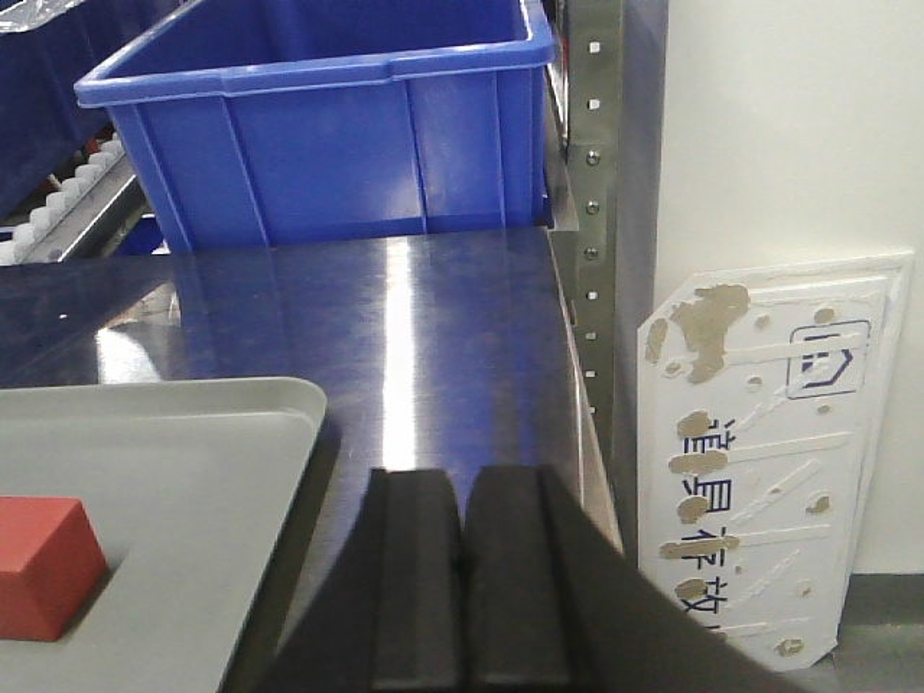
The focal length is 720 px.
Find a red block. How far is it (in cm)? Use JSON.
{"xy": [44, 565], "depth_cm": 25.6}
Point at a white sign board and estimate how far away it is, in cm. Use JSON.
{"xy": [765, 435], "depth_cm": 88.8}
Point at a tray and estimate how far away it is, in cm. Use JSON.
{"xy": [146, 506], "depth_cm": 32.3}
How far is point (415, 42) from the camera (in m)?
0.906
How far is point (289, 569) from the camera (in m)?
0.283
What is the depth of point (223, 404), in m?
0.379
